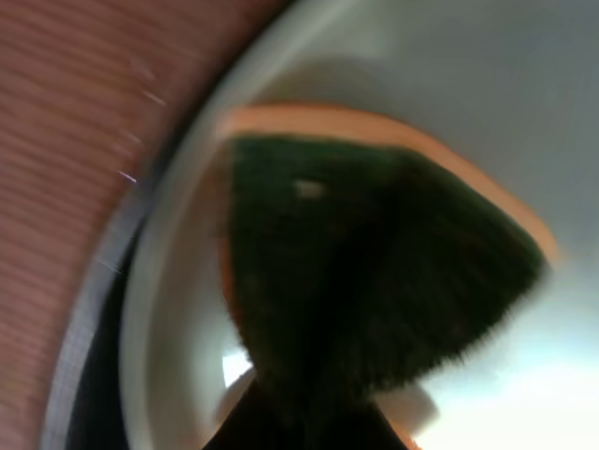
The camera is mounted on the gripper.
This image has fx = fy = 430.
what's the real distance point x=199, y=389 to point x=68, y=20
I need it in cm. Reply in plain English.
Answer: That's roughly 9.0 cm.
Calculate the distance from point x=590, y=171 to point x=563, y=151. I need it in cm. Reply in plain English.
Answer: I'd say 0.8 cm.
Estimate the real-world distance between point x=171, y=34 and point x=190, y=311. I need it in cm. Reply in plain English.
Answer: 6.2 cm or so.
Give me the depth of point x=3, y=279. I need it in cm. Reply in plain English.
Answer: It's about 10.8 cm away.
I need to know if point x=590, y=171 is closer than 6.7 cm to the camera. True or false?
Answer: False.
please estimate depth for point x=190, y=311
I need it in cm. Reply in plain English.
Answer: The depth is 10.2 cm.
